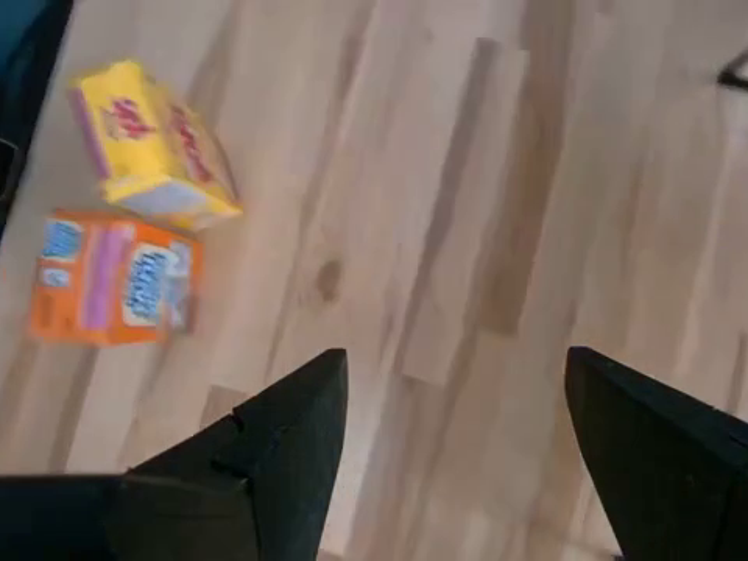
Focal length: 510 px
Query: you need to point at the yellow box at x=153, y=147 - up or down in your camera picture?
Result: up
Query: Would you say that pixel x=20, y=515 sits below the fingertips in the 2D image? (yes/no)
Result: Yes.
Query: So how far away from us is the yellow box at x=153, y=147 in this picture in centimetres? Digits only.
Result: 27
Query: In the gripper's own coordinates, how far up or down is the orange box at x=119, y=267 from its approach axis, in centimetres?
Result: down: 4
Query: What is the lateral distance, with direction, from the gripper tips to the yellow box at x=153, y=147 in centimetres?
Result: left: 15
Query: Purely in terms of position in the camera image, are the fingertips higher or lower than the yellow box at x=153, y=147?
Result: Lower.
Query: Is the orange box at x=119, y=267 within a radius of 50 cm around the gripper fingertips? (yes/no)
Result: Yes.
